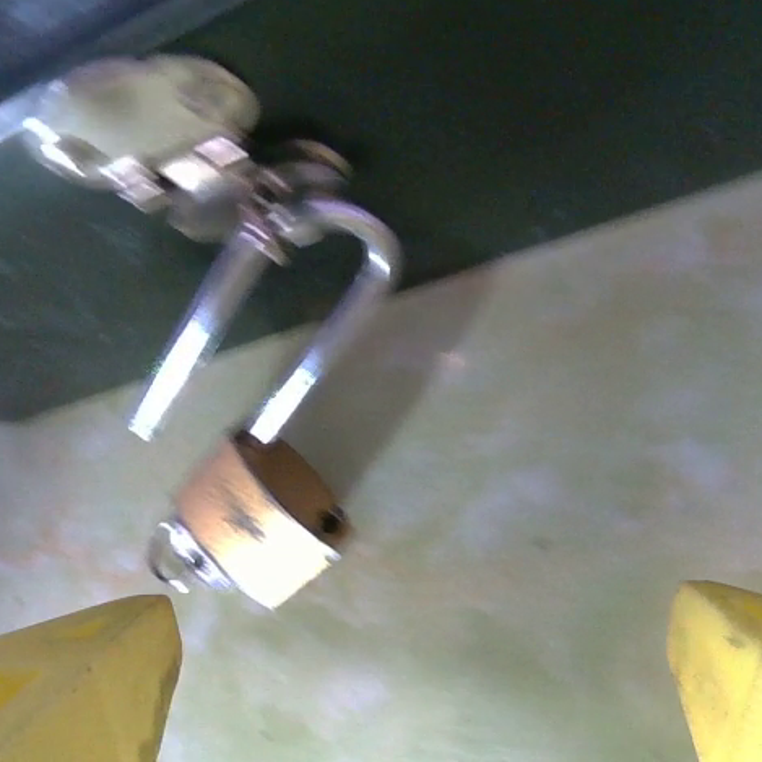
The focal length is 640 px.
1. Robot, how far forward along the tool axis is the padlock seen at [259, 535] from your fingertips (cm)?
2.4 cm
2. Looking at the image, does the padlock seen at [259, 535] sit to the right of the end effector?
no
